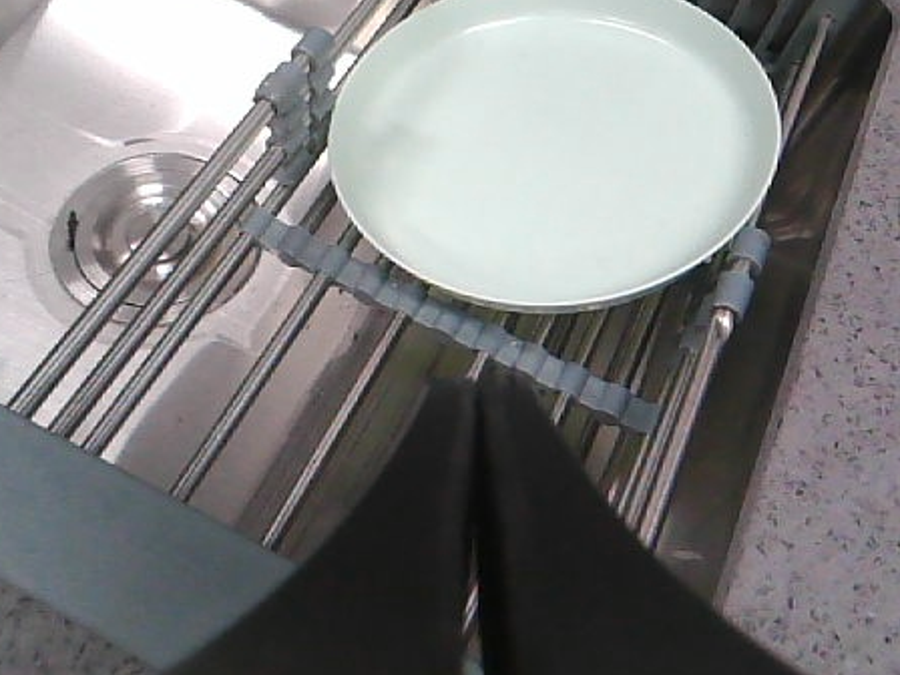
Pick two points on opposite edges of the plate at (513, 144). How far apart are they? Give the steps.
True size ≈ 17.7 cm
Endpoints: (330, 144), (778, 144)
Size in pixels = 778 - 330 = 448 px
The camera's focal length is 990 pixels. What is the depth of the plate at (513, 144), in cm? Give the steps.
Depth = focal length * true size / size in pixels = 990 * 17.7 / 448 = 39.1 cm
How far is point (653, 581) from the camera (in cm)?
7.5
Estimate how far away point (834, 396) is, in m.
0.312
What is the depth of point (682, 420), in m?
0.315
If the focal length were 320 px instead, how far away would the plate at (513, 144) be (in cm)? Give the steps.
Depth = focal length * true size / size in pixels = 320 * 17.7 / 448 = 12.6 cm
